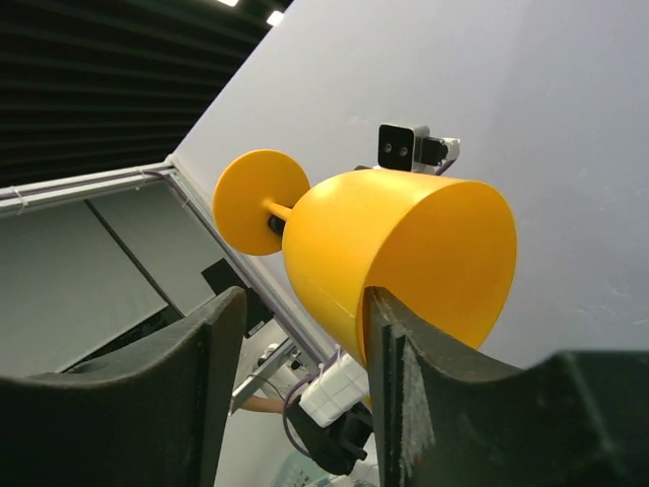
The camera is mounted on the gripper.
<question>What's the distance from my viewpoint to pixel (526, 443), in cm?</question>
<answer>~4.2 cm</answer>
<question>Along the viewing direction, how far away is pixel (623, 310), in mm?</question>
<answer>~655 mm</answer>
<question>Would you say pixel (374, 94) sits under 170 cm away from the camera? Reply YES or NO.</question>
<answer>YES</answer>
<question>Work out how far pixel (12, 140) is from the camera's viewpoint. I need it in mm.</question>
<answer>~2190 mm</answer>
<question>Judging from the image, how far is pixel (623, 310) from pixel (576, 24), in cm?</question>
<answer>~45.4 cm</answer>
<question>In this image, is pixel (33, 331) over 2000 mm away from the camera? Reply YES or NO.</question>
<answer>YES</answer>
